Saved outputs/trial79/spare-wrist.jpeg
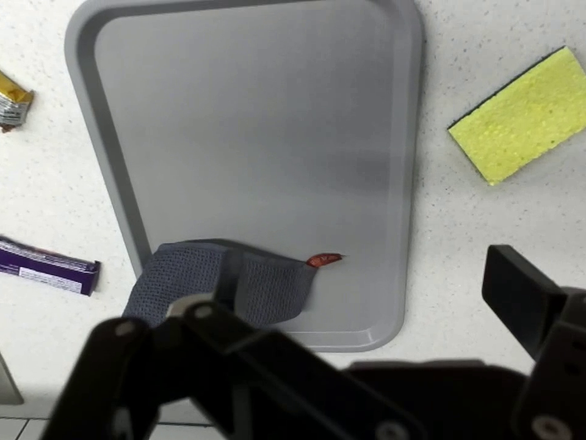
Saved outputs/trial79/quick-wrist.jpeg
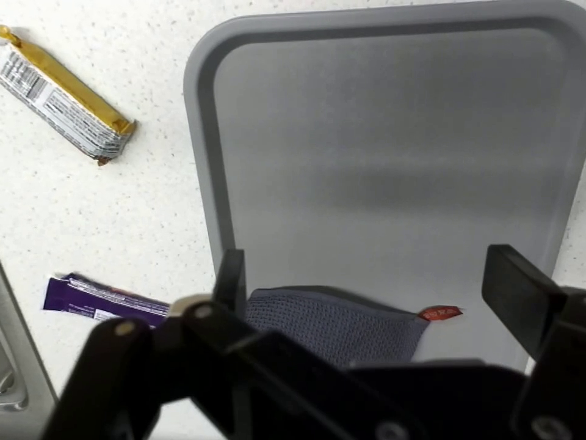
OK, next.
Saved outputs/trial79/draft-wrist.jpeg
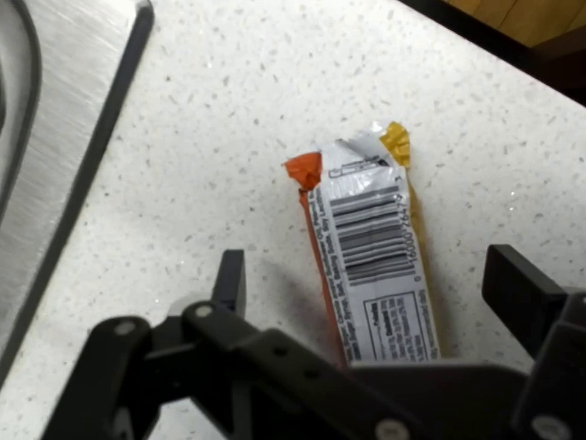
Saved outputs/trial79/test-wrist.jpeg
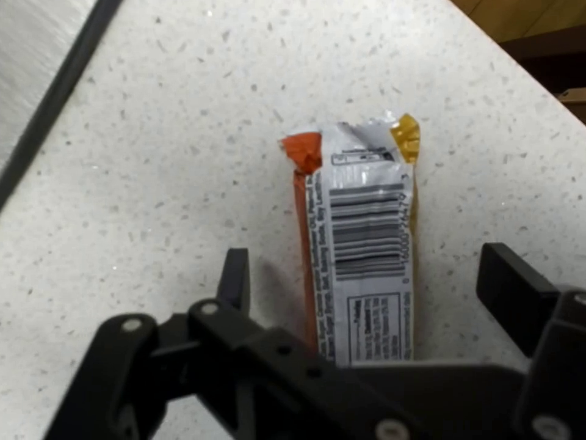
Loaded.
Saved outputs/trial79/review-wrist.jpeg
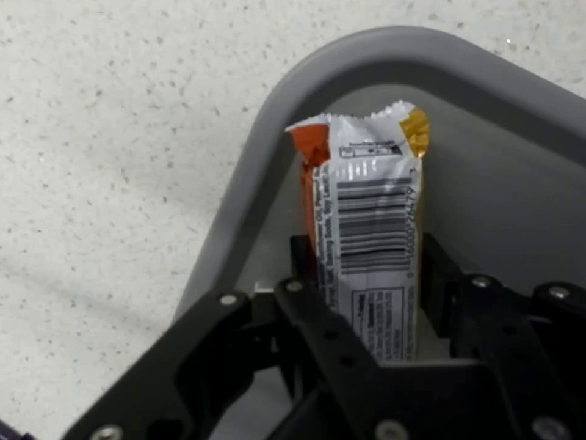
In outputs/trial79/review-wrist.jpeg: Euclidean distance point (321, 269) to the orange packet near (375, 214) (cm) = 2.6
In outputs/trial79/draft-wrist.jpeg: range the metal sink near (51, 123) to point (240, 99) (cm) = 8.3
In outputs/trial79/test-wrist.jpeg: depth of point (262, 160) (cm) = 16.7
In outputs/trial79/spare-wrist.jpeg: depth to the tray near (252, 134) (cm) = 42.6
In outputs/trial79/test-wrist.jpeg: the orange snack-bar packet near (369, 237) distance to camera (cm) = 14.7
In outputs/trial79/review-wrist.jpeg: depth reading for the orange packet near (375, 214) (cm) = 14.7
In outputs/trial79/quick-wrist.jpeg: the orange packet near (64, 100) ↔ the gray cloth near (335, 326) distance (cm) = 30.3
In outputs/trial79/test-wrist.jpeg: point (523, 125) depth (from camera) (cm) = 16.1
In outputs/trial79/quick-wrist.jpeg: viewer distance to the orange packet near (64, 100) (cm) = 34.3
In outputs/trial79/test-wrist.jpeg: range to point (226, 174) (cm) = 16.8
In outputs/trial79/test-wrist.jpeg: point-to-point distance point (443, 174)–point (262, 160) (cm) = 6.7
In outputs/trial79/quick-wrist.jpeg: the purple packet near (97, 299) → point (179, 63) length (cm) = 26.0
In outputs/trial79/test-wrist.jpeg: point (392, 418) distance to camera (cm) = 7.2
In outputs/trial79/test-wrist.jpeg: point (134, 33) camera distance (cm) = 15.5
